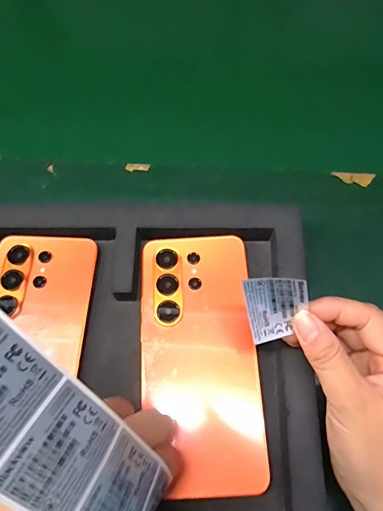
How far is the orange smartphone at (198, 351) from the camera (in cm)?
27.2
